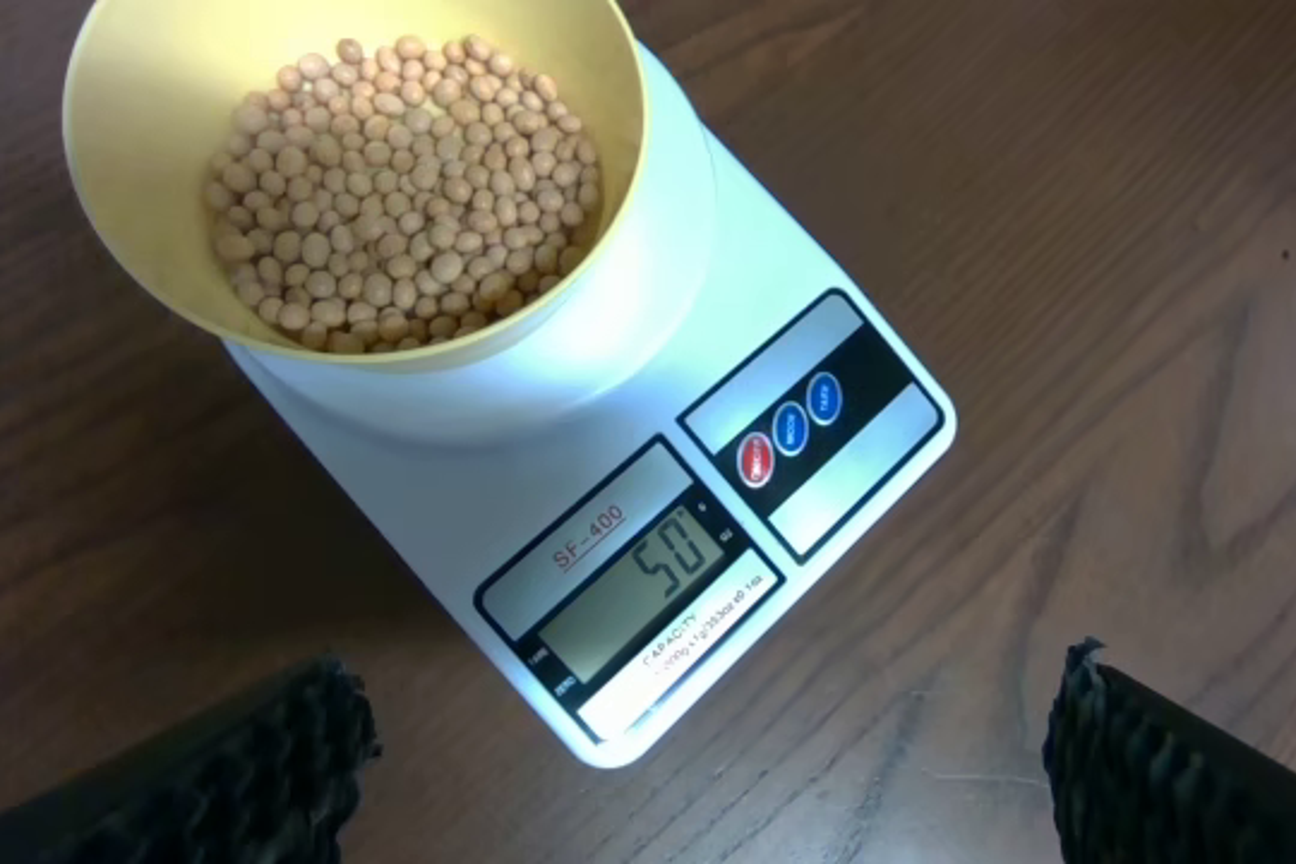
Q: How wide should I open the fingers to get around the display?
A: Roughly 0.018 m
Q: Please estimate the real-world length of the display, taking its longest visible dimension.
A: Roughly 0.051 m
Q: Checking: how far is the white scale located at 618,505 from the pale yellow bowl located at 174,56?
A: Roughly 0.146 m
